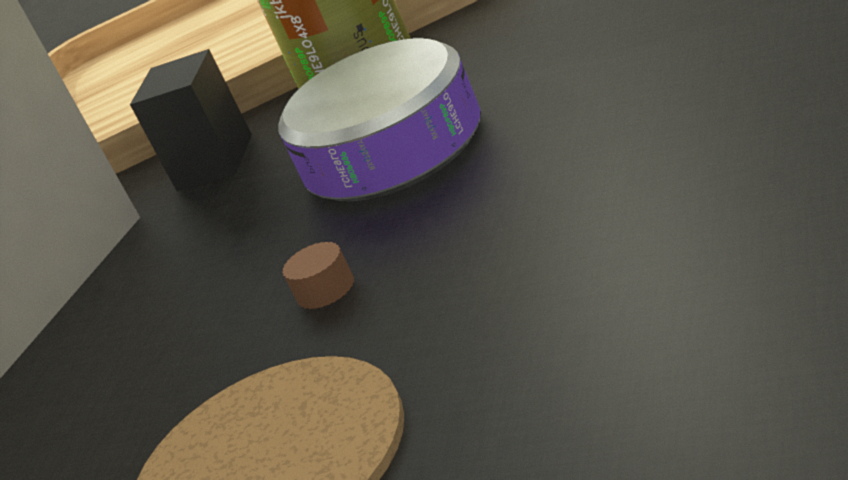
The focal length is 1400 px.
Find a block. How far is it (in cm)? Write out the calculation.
Position in the image: (192, 120)
Opposite edges: (163, 64), (219, 177)
Size in the image = √((219 - 163)² + (177 - 64)²) = 126 px
Actual size ≈ 6.2 cm
Depth = focal length × actual size / size in the image = 1400 × 6.2 / 126 = 68.9 cm
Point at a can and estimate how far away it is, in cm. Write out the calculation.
Position in the image: (380, 120)
Opposite edges: (293, 162), (467, 78)
Size in the image = √((467 - 293)² + (162 - 78)²) = 193 px
Actual size ≈ 8.2 cm
Depth = focal length × actual size / size in the image = 1400 × 8.2 / 193 = 59.5 cm
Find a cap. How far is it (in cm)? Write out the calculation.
Position in the image: (318, 275)
Opposite edges: (291, 288), (345, 262)
Size in the image = √((345 - 291)² + (288 - 262)²) = 60 px
Actual size ≈ 2.3 cm
Depth = focal length × actual size / size in the image = 1400 × 2.3 / 60 = 53.7 cm
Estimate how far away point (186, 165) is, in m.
0.67
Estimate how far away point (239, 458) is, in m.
0.47
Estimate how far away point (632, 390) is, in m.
0.42
